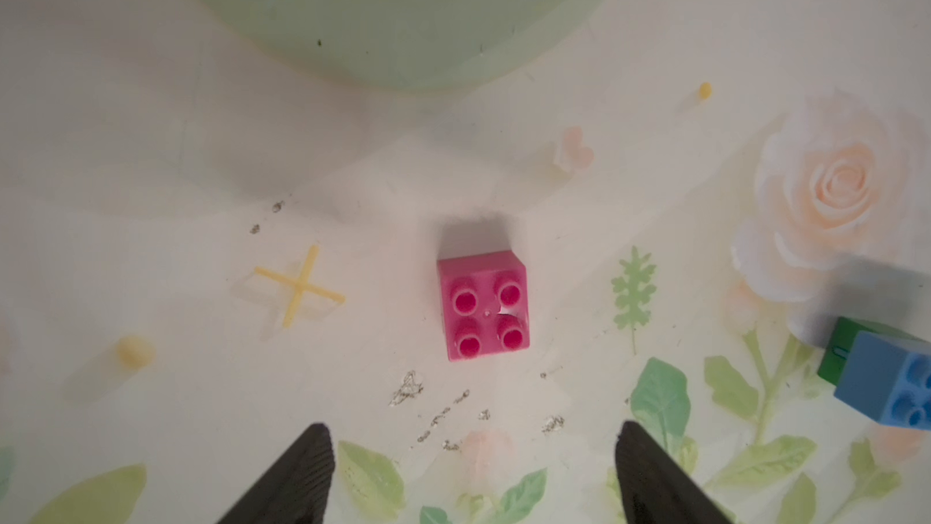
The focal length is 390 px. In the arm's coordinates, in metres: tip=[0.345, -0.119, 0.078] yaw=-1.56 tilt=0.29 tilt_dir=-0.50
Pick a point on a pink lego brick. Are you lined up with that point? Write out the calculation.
Pink lego brick: pixel (485, 304)
Going straight down, the gripper lands at: (459, 346)
Gap right in the image ≈ 0.010 m
Gap up in the image ≈ 0.013 m
Image right, in the arm's axes = (cos(yaw), sin(yaw)) = (cos(-1.56), sin(-1.56)) = (0.011, -1.000)
Image up, in the arm's axes = (-sin(yaw), cos(yaw)) = (1.000, 0.011)
Move = gap right * image right + gap up * image up = 0.010 * (0.011, -1.000) + 0.013 * (1.000, 0.011) = (0.013, -0.010) m
Target = tip + move = (0.345, -0.119) + (0.013, -0.010) = (0.358, -0.129) m
Distance to move = sqrt(0.013^2 + (-0.010)^2) = 0.016 m
Lined up (within 0.02 m)? 0.016 < 0.02, so yes
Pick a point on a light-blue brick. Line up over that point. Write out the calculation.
Light-blue brick: pixel (920, 384)
Going straight down, the gripper lands at: (459, 346)
Gap right in the image ≈ 0.189 m
Gap up in the image ≈ -0.025 m
Image right, in the arm's axes = (cos(yaw), sin(yaw)) = (cos(-1.56), sin(-1.56)) = (0.011, -1.000)
Image up, in the arm's axes = (-sin(yaw), cos(yaw)) = (1.000, 0.011)
Move = gap right * image right + gap up * image up = 0.189 * (0.011, -1.000) + (-0.025) * (1.000, 0.011) = (-0.023, -0.189) m
Target = tip + move = (0.345, -0.119) + (-0.023, -0.189) = (0.322, -0.308) m
Distance to move = sqrt((-0.023)^2 + (-0.189)^2) = 0.190 m
Lined up before the move (within 0.02 m)? 0.190 >= 0.02, so no
